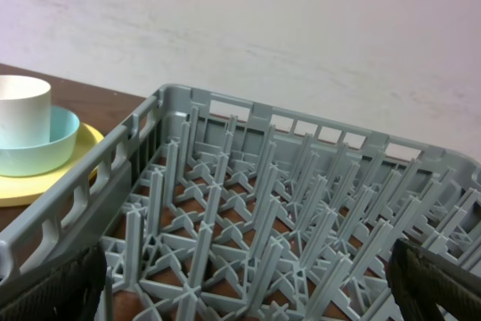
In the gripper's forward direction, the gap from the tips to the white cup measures 22.3 cm.
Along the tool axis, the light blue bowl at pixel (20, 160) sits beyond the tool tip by 20.2 cm.
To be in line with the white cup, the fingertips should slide 23.9 cm to the left.
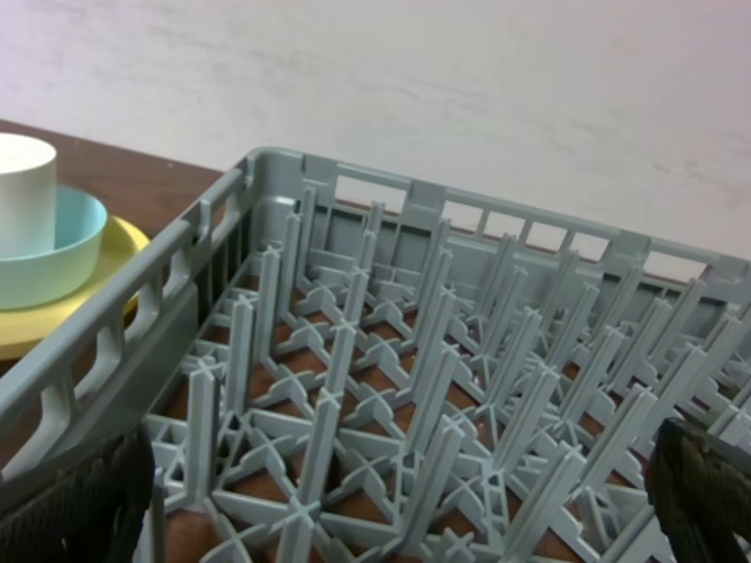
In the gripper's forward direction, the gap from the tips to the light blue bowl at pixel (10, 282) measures 20.4 cm.
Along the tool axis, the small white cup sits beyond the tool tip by 22.8 cm.
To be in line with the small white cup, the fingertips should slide 24.1 cm to the left.
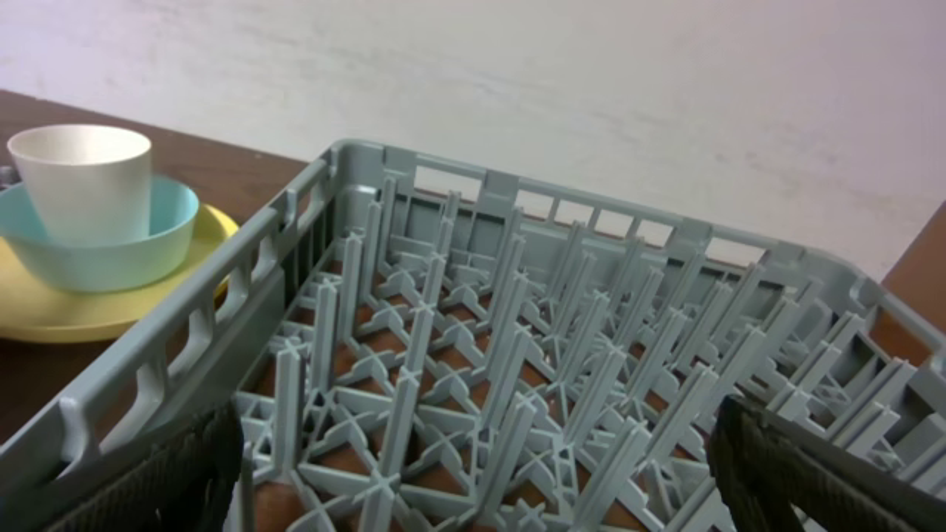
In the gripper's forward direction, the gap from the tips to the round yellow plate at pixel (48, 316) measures 18.1 cm.
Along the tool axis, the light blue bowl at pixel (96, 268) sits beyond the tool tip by 20.1 cm.
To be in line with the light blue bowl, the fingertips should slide 23.9 cm to the left.
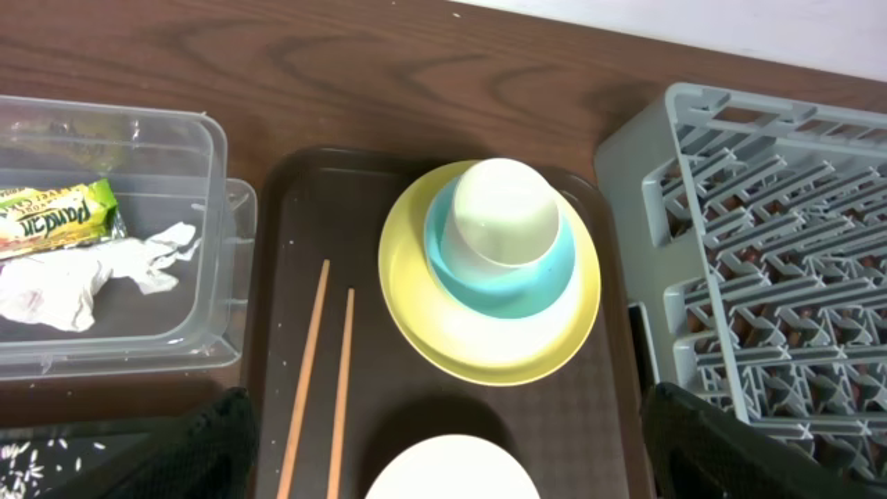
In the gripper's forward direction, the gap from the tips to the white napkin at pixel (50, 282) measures 16.2 cm.
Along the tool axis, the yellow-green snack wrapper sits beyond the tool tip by 20.4 cm.
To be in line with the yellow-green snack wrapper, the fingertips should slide 25.3 cm to the left.
